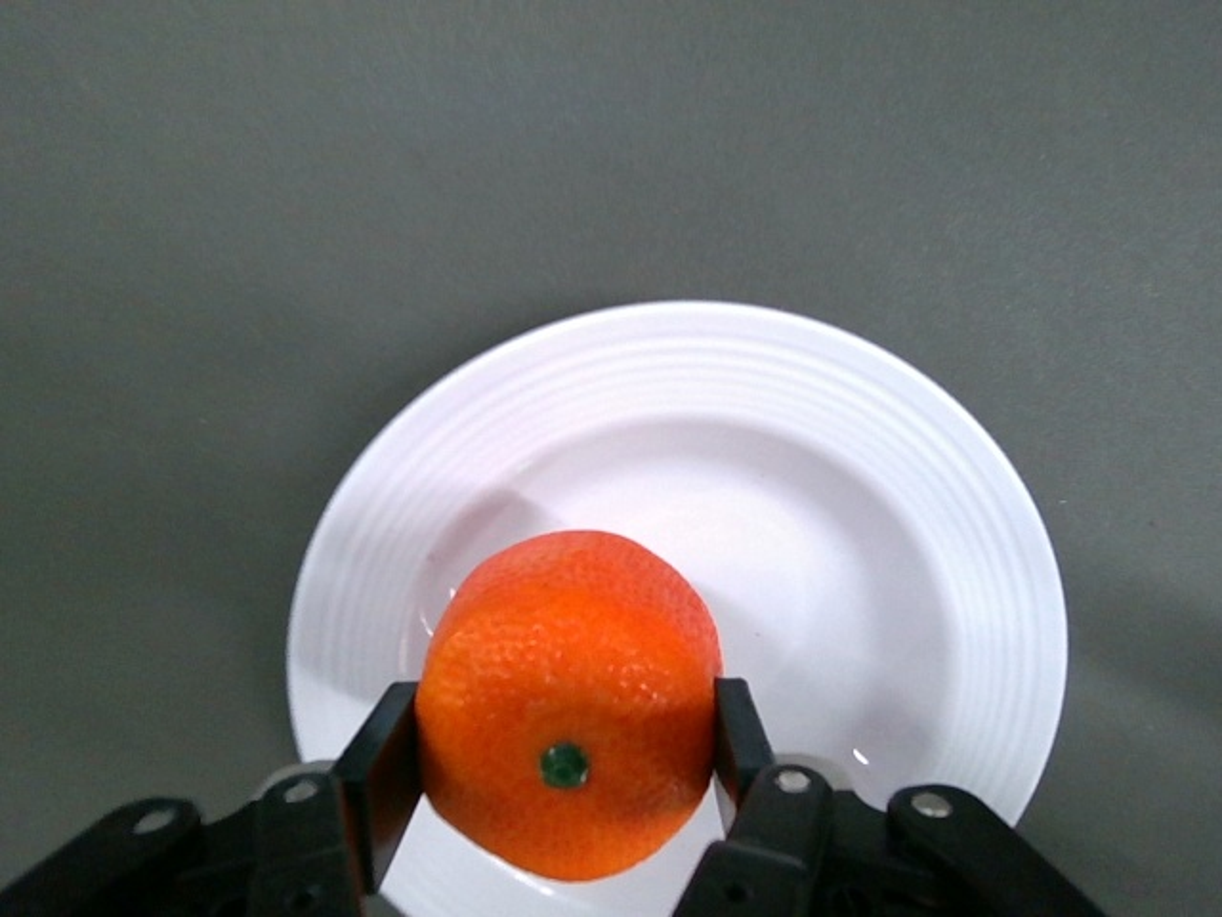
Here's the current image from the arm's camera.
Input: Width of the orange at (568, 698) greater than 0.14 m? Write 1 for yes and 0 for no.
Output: 0
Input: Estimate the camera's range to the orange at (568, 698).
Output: About 134 mm
